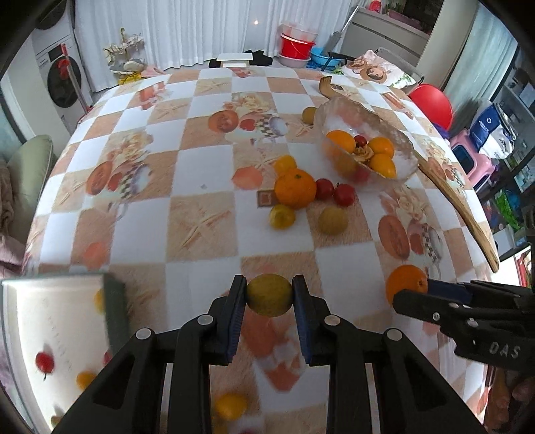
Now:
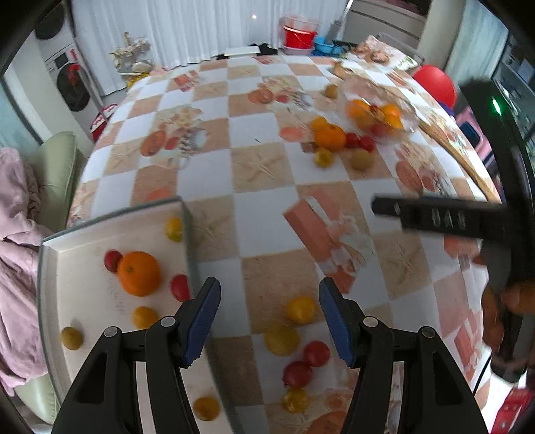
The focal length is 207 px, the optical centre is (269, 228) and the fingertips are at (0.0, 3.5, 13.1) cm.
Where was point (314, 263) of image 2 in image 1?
[251, 360]
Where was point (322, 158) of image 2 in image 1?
[279, 218]
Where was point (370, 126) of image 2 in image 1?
[351, 172]
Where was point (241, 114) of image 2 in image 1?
[194, 146]
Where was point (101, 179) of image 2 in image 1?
[50, 216]
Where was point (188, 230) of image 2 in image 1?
[114, 308]
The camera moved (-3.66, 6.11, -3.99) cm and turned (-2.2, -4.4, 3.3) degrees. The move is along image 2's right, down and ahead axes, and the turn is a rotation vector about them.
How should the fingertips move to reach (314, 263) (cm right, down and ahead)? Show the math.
Same point in image 1: (251, 360)
Lens distortion: too large to triangulate
Depth ≈ 17.3 cm
Right of the camera ≈ 3.9 cm
Down from the camera ≈ 3.1 cm
Offset = (right, down, depth) - fingertips = (3.9, 3.1, 17.3) - (0.0, 3.5, 13.1) = (3.9, -0.4, 4.2) cm
Is that point where the fingertips would close? no
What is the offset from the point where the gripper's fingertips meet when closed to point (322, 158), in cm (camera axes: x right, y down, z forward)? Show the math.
Same point in image 1: (279, 218)
Lens distortion: too large to triangulate
Depth ≈ 20.3 cm
Right of the camera ≈ 5.6 cm
Down from the camera ≈ -7.4 cm
Offset = (right, down, depth) - fingertips = (5.6, -7.4, 20.3) - (0.0, 3.5, 13.1) = (5.6, -10.9, 7.2) cm
Is that point where the fingertips would close? no
